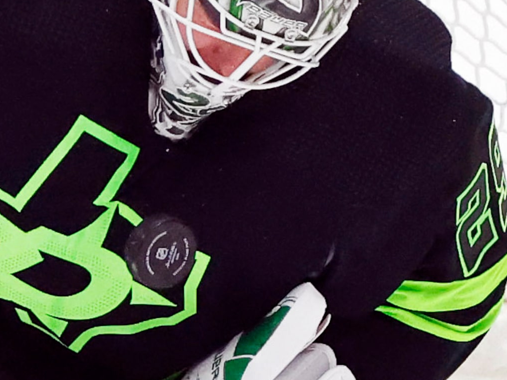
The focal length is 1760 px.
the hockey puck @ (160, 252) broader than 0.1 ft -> Yes.
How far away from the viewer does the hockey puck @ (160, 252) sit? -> It's about 6.1 ft away.
